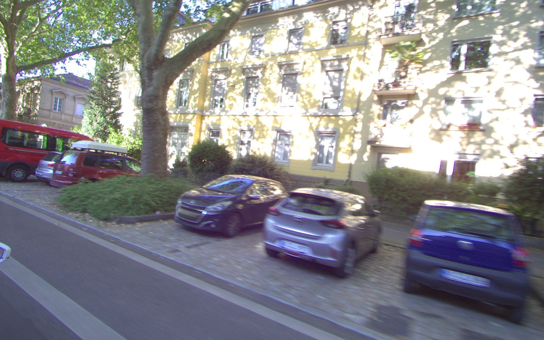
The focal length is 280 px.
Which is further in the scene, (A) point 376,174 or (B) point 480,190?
(A) point 376,174

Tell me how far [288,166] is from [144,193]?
38.7 feet

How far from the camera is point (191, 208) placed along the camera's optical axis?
6702 millimetres

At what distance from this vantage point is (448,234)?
13.7 ft

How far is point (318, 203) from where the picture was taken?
202 inches

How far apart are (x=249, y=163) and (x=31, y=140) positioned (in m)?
10.8

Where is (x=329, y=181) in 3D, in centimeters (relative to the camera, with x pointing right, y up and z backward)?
(340, -22, -1698)

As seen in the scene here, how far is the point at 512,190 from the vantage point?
31.6 ft

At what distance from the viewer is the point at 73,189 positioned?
8201mm

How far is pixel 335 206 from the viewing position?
5.01 metres

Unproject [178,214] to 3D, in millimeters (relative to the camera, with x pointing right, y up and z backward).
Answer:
(-2325, -870, -6874)

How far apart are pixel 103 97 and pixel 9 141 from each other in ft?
44.5

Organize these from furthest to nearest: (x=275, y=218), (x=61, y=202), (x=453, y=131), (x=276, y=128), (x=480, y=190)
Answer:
1. (x=276, y=128)
2. (x=453, y=131)
3. (x=480, y=190)
4. (x=61, y=202)
5. (x=275, y=218)

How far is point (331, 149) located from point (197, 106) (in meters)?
11.5

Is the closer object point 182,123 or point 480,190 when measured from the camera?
point 480,190

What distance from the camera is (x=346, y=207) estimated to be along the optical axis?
5.13 m

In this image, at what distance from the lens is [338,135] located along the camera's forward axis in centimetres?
1701

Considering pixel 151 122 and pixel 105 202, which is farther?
pixel 151 122

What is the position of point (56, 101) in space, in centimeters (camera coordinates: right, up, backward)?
(-3074, 1041, -3963)

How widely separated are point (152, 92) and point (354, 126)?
37.9 ft

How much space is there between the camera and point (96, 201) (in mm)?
7604

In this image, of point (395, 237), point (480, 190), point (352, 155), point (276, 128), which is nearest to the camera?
point (395, 237)

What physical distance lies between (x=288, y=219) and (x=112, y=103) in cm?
2570
